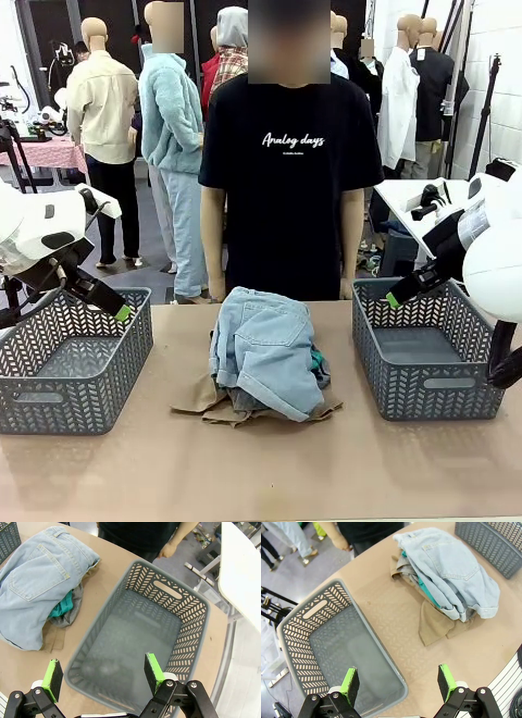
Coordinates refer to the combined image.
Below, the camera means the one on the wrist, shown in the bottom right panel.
What is the distance between the grey floor near (330, 561) and the surface at (488, 544), measured point to point?
(1) 85.3 centimeters
(2) 178.1 centimeters
(3) 123.3 centimeters
2
When you look at this picture and think about how far things are from the camera, which would you say is nearer, the surface at (297, 670) or the grey floor near (330, 561)?
(1) the grey floor near (330, 561)
(2) the surface at (297, 670)
2
Estimate, in the real 3D scene, the distance from the surface at (427, 700) to the surface at (334, 581).
(1) 37.6 centimeters
(2) 82.5 centimeters
1
Tell me the distance from the viewpoint to the surface at (488, 544).
(1) 55.8 centimeters
(2) 35.7 centimeters
2
What is the depth value of the surface at (334, 581)?
(1) 15.9 centimeters
(2) 32.7 centimeters
(3) 7.8 centimeters
2
